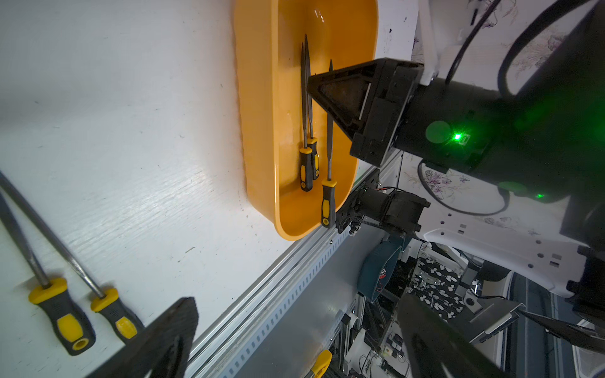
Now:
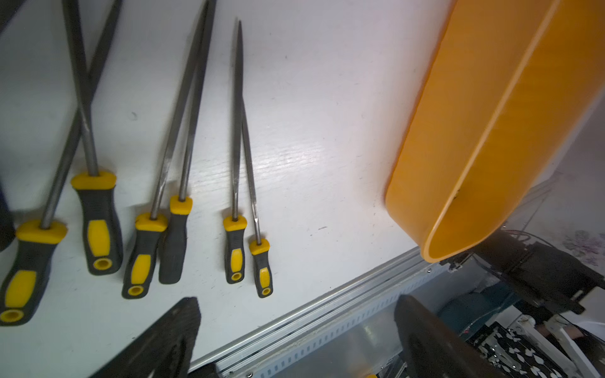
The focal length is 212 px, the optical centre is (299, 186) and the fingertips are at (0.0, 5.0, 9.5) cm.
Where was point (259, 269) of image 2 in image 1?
[114, 322]
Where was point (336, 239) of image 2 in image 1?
[214, 253]
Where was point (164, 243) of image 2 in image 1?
out of view
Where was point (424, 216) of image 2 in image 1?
[270, 205]
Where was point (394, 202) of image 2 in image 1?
[254, 200]
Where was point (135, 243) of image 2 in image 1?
out of view
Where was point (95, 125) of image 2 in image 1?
out of view
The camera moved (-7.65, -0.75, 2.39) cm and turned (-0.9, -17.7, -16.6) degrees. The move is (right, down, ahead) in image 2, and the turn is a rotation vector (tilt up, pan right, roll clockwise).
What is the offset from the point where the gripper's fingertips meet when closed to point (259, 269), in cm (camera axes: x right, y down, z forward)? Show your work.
In image 1: (114, 322)
Lens distortion: small
Corrected for the turn = (114, 322) rotated by (0.9, 17.7, 16.6) degrees = (185, 253)
Parallax in x = 185 - 259 = -74 px
Pixels from centre = 185 - 299 = -114 px
Depth = (focal length * move right - pixels from centre * move ahead) / parallax = (212 * (-7.65) - (-114) * 2.39) / (-74) = (-1621.8 - (-272.46)) / (-74) = -1349.34 / (-74) = 18.2 cm
Right of the camera ~ -3.5 cm
Down from the camera ~ 6.7 cm
Offset = (right, down, depth) - fingertips = (-3.5, 6.7, 18.2) - (0.0, 5.0, 9.5) = (-3.5, 1.7, 8.7) cm
Between the fingers? no
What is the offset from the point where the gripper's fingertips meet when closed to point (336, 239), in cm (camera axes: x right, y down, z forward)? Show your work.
In image 1: (214, 253)
Lens distortion: small
Corrected for the turn = (214, 253) rotated by (0.9, 17.7, 16.6) degrees = (270, 228)
Parallax in x = 270 - 336 = -66 px
Pixels from centre = 270 - 299 = -29 px
Depth = (focal length * move right - pixels from centre * move ahead) / parallax = (212 * (-7.65) - (-29) * 2.39) / (-66) = (-1621.8 - (-69.31)) / (-66) = -1552.49 / (-66) = 23.5 cm
Right of the camera ~ 4.2 cm
Down from the camera ~ 5.5 cm
Offset = (right, down, depth) - fingertips = (4.2, 5.5, 23.5) - (0.0, 5.0, 9.5) = (4.2, 0.5, 14.0) cm
Between the fingers? no
